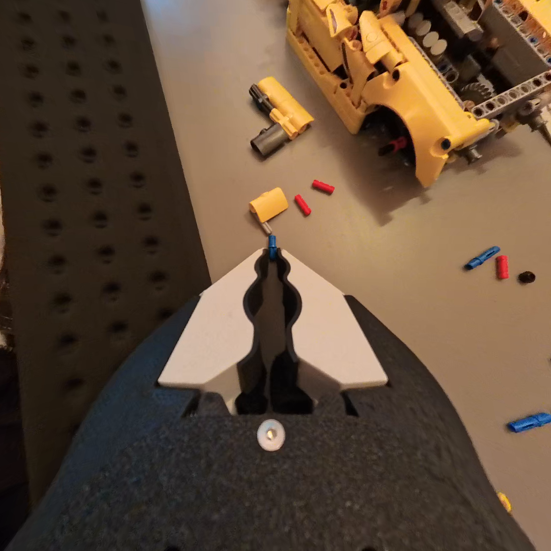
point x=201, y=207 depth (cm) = 16.0
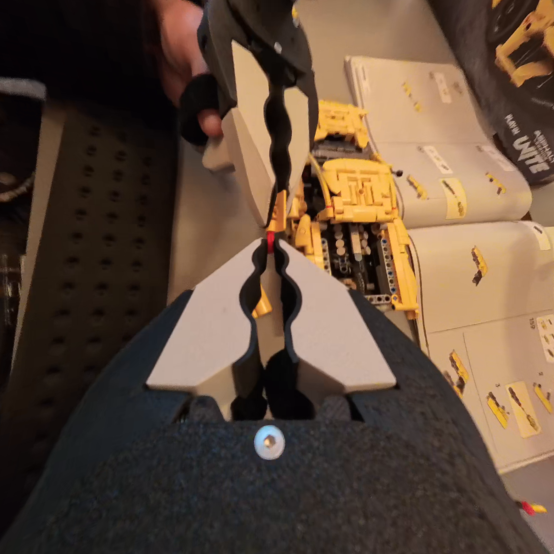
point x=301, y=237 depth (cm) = 23.3
